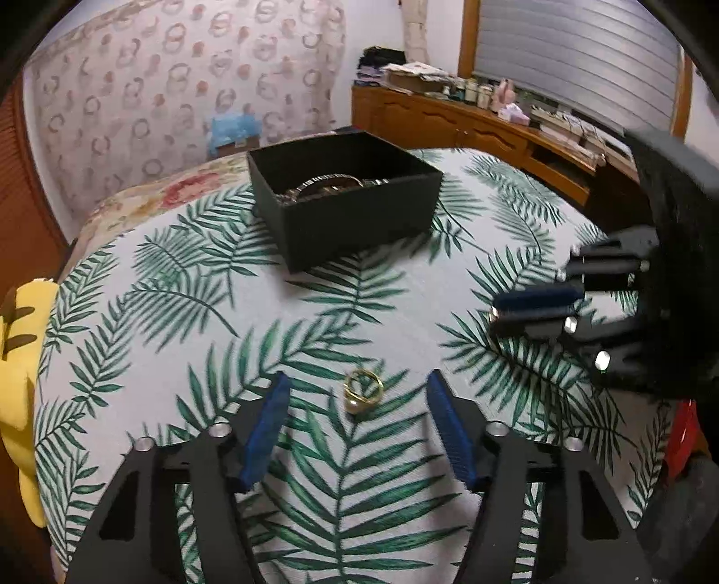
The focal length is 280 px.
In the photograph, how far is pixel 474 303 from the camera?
0.18 m

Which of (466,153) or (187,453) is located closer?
(187,453)

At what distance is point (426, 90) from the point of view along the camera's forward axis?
1.30 m

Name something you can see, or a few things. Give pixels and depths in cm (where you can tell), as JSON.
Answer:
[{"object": "round table", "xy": [171, 288], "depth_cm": 18.0}, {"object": "bed", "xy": [148, 198], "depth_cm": 85.7}, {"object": "wooden sideboard", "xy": [494, 135], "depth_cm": 107.0}, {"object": "black box", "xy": [346, 202], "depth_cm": 16.6}, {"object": "pearl", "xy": [362, 390], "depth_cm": 14.0}, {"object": "yellow plush toy", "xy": [18, 342]}]

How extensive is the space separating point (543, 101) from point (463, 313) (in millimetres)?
1852

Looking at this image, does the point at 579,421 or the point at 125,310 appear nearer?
the point at 579,421

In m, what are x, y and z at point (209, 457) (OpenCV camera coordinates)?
(-0.040, 0.041, 0.058)

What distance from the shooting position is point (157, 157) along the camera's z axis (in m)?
1.32

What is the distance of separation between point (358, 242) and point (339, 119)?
7.410 ft

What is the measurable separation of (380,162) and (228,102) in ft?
6.39

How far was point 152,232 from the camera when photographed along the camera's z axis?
226 mm

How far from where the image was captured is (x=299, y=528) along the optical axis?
0.09 metres

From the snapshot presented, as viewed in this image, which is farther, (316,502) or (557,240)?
(557,240)

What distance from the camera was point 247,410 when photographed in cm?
8.4

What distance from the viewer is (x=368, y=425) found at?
12.8 cm

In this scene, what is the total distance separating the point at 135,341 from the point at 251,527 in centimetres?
14.5

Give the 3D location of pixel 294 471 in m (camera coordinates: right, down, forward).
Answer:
(-0.031, 0.078, 0.111)

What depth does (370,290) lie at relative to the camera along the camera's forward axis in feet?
0.61
